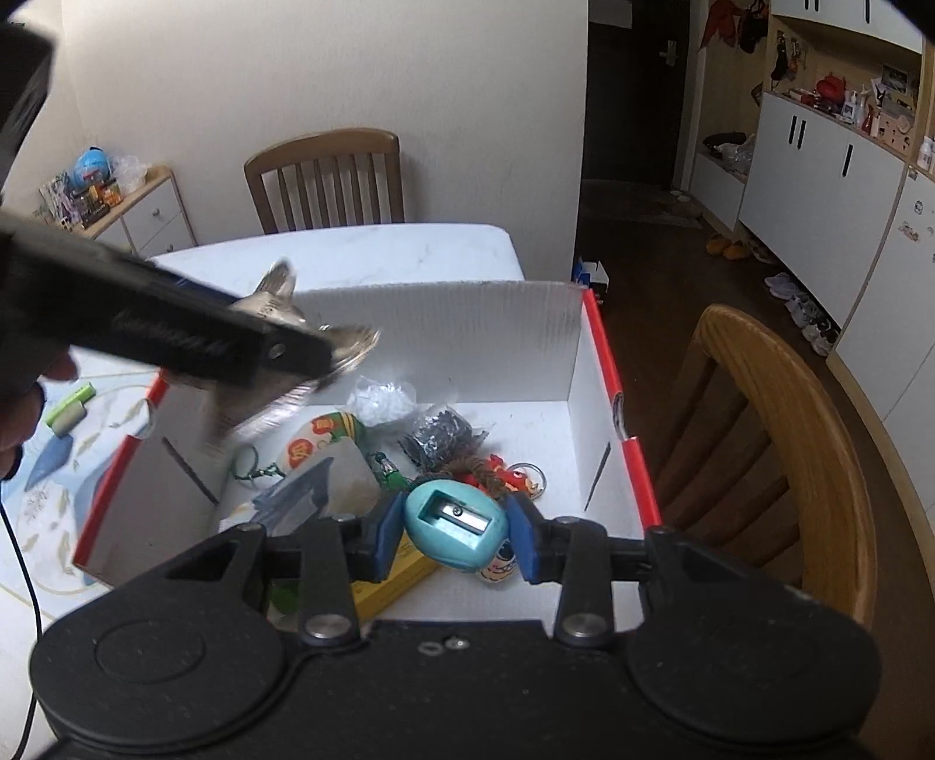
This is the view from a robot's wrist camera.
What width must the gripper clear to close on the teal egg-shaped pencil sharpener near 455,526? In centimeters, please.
It's about 3.2 cm across.
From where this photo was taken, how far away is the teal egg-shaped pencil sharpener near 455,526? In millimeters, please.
Around 129 mm.
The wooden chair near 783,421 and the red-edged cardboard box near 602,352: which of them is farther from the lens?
The wooden chair sits farther back.
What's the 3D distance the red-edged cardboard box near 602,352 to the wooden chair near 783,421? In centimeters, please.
It comes to 25.6 cm.
